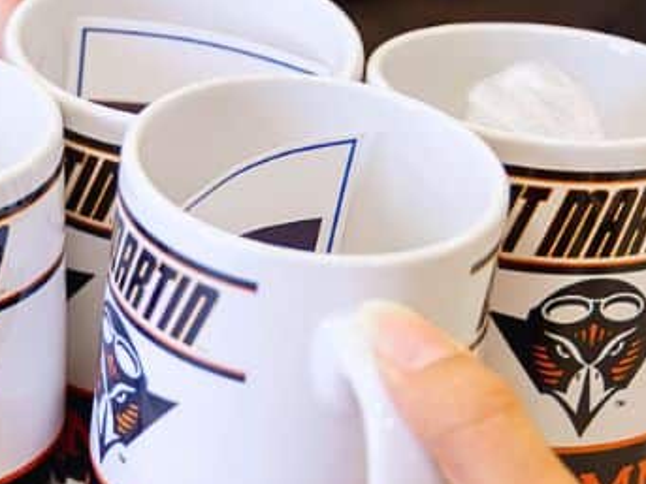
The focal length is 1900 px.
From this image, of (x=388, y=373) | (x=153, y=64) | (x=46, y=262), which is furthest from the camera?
(x=153, y=64)

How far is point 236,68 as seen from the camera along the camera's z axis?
63 centimetres

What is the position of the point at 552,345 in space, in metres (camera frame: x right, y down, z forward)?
(0.07, 0.03, 0.56)

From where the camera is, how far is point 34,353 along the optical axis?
53cm

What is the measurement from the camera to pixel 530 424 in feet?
1.48

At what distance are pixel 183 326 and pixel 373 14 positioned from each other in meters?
0.36

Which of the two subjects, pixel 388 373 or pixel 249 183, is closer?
pixel 388 373

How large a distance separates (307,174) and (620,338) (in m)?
0.11

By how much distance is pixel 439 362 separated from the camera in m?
0.44

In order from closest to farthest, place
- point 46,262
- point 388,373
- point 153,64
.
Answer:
point 388,373, point 46,262, point 153,64

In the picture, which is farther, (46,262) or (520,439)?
(46,262)

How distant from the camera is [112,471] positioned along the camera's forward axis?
0.52m

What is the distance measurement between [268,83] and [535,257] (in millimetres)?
92

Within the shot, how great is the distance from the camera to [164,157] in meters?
0.53

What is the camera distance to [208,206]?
1.75 ft

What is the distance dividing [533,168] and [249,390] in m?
0.12

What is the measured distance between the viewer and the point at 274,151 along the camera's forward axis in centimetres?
54

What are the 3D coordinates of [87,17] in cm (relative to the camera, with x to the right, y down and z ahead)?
(-8, -7, 62)

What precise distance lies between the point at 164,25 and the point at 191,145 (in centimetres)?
10

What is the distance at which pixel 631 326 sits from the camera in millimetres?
564

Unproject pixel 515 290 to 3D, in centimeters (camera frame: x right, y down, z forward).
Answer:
(6, 1, 55)

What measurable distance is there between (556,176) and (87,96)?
17cm

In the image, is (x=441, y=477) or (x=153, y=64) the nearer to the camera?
(x=441, y=477)
